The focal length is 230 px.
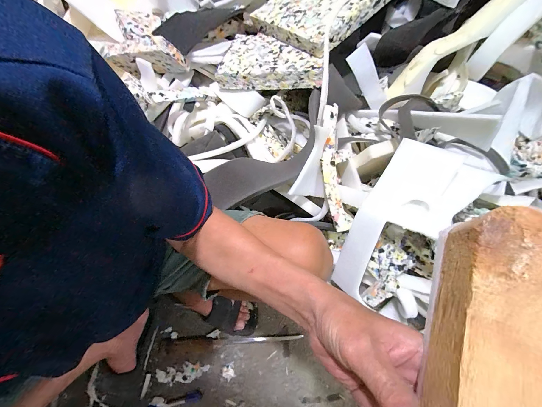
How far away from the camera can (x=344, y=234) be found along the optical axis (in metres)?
0.669

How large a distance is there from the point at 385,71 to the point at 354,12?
0.639 ft

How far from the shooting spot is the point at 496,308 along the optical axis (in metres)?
0.124

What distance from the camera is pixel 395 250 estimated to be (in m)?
0.568

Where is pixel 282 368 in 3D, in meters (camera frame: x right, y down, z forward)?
(0.030, 0.422, 0.590)

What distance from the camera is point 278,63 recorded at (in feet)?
1.994

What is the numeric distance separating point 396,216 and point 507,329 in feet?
1.276

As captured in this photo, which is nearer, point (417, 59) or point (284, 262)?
point (284, 262)

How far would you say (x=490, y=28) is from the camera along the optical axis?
1.809ft

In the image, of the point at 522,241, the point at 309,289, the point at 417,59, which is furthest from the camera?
the point at 417,59

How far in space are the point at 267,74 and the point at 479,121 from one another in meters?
0.483

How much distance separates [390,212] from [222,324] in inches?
19.59

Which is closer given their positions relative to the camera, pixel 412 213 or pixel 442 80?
pixel 412 213

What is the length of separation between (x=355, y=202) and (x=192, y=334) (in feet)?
1.806

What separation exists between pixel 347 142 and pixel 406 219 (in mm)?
254

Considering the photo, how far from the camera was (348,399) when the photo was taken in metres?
0.557

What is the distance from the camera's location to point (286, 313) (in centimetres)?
24.9

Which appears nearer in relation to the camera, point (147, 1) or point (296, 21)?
point (296, 21)

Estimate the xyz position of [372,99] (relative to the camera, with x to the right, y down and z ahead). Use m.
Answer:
(0.277, -0.284, 0.631)

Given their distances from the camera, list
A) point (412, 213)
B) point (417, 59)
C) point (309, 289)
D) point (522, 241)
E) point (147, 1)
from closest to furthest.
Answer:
point (522, 241), point (309, 289), point (412, 213), point (417, 59), point (147, 1)

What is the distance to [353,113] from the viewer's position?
0.658 m

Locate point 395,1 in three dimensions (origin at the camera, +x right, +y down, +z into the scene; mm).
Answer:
(337, -547, 626)

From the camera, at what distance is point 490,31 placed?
0.553m
